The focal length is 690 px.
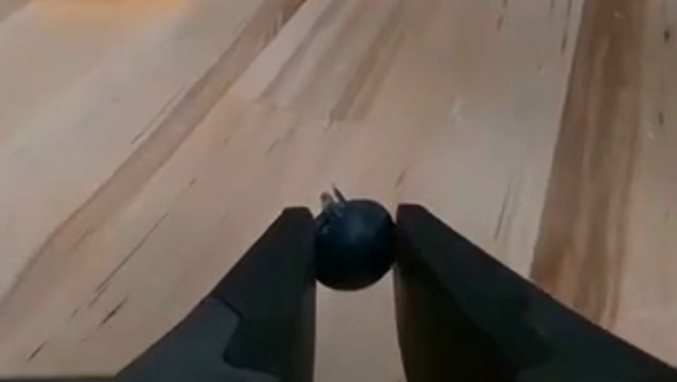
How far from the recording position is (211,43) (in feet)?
0.688

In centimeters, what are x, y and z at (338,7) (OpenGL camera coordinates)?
(0.0, 6.2, -22.7)

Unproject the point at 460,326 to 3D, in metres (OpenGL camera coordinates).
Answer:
(0.012, -0.014, -0.074)

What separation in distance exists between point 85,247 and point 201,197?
2.8 cm

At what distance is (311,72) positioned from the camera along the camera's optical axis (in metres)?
0.197

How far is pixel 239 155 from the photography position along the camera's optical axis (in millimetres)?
170

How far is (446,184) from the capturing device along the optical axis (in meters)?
0.162

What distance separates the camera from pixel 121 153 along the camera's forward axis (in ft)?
0.560

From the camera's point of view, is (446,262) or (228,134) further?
(228,134)

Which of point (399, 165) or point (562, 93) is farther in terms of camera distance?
point (562, 93)

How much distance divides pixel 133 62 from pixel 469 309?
15.7 centimetres

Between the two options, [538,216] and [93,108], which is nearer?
[538,216]

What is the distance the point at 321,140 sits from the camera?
0.174 m

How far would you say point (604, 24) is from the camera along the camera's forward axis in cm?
21.6

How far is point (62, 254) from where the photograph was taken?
0.477 feet

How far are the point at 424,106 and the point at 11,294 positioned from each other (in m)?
0.110

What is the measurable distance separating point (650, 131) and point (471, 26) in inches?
2.58

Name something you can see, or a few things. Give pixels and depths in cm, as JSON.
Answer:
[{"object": "small dark berry", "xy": [351, 245], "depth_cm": 10.2}]
